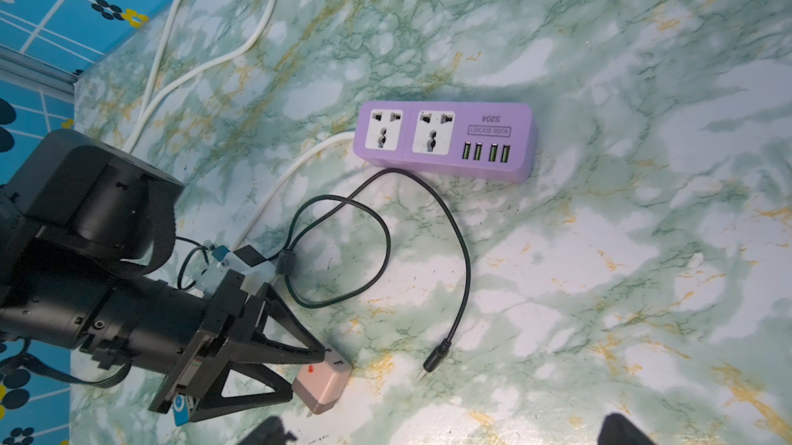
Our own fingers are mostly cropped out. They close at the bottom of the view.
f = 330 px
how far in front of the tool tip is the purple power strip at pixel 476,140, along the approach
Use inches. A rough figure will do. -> roughly 8 in
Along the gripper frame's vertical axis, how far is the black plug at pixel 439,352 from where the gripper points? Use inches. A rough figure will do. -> 4 in down
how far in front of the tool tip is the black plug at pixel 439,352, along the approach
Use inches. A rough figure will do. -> roughly 6 in
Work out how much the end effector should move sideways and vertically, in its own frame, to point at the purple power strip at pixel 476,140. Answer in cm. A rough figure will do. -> 3 cm right, 4 cm up
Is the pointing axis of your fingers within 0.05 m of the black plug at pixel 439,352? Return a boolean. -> false
